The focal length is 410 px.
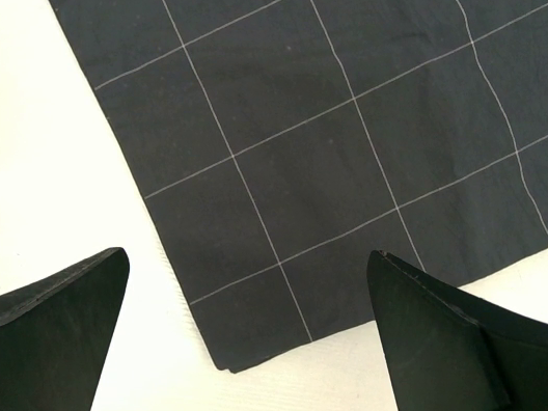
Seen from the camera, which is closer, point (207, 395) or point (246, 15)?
point (246, 15)

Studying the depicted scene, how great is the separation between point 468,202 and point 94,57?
297 mm

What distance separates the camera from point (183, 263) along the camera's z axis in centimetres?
30.5

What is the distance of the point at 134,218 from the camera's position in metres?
0.304

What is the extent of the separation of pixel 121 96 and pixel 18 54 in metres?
0.084

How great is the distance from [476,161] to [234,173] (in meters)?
0.180

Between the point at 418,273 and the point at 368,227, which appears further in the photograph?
the point at 368,227

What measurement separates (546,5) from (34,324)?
367mm

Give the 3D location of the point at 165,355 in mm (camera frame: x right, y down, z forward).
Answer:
(-85, 118, 313)

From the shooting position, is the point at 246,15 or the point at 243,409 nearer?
the point at 246,15

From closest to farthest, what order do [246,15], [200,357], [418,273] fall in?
[418,273] < [246,15] < [200,357]

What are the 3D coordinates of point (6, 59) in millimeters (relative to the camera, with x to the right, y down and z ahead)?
(-199, -109, 294)

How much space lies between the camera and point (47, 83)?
0.971ft

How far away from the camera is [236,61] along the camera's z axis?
0.296 metres

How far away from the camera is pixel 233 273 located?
0.306 meters

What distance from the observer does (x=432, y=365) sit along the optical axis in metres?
0.095

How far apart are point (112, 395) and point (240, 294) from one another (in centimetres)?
13.3

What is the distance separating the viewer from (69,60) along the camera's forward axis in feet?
0.968

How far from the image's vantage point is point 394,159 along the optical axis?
0.302m

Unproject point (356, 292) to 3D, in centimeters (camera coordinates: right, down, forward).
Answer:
(6.3, 6.6, 30.9)

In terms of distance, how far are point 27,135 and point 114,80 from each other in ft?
0.259

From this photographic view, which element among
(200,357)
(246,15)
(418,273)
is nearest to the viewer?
(418,273)

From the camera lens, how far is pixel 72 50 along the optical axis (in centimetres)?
29.4
